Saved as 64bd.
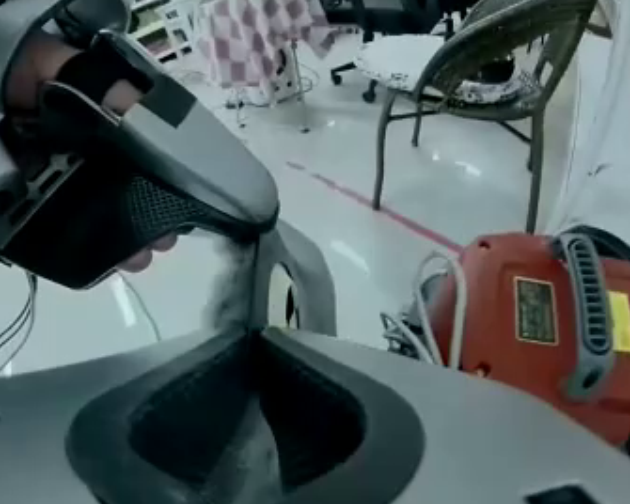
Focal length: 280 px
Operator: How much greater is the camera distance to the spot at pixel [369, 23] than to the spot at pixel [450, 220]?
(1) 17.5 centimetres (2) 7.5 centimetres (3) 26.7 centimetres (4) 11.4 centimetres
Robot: 3
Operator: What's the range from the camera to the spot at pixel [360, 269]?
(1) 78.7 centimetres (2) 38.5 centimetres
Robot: 1
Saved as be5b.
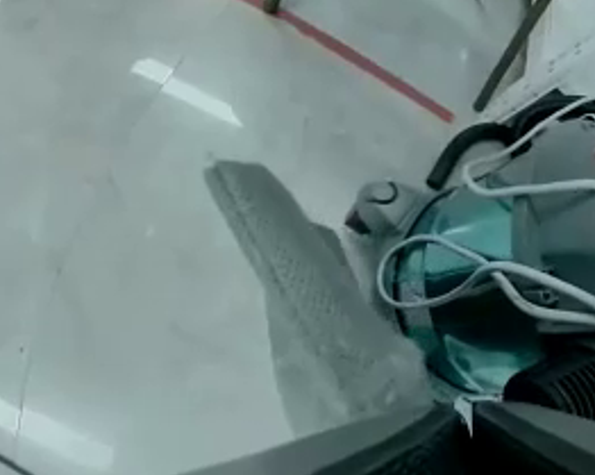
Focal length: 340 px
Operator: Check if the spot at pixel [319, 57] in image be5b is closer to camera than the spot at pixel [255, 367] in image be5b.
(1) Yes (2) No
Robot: 2
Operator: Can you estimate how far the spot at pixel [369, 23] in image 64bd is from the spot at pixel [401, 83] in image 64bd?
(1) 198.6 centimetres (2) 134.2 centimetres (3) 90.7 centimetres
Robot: 3
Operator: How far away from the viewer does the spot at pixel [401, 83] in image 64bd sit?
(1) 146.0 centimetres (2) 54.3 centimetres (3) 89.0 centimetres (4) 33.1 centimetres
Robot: 2
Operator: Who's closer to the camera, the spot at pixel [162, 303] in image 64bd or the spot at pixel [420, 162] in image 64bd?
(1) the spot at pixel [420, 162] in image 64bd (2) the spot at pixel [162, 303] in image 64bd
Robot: 2
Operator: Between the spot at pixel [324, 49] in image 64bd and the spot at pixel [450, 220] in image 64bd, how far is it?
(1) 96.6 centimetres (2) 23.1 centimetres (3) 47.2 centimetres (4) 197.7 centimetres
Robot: 1
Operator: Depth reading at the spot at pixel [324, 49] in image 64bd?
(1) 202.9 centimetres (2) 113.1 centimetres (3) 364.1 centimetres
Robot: 2
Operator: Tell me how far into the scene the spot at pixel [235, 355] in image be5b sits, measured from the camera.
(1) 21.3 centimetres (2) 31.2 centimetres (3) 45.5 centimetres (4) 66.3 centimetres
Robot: 3
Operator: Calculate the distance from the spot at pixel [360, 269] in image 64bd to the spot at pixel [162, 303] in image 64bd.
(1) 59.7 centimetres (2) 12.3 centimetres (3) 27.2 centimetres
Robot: 1
